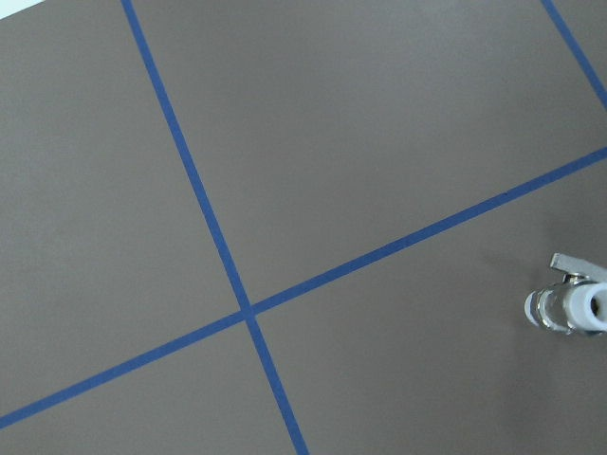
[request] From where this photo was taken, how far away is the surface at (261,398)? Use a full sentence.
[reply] The camera is separated from the surface at (261,398) by 40.3 cm.
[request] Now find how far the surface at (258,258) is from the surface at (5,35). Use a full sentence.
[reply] The distance of the surface at (5,35) from the surface at (258,258) is about 37.3 cm.
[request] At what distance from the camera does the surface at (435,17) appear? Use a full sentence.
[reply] From the viewpoint of this photo, the surface at (435,17) is 45.6 cm away.
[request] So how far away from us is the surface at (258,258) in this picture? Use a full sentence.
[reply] From the viewpoint of this photo, the surface at (258,258) is 42.4 cm away.
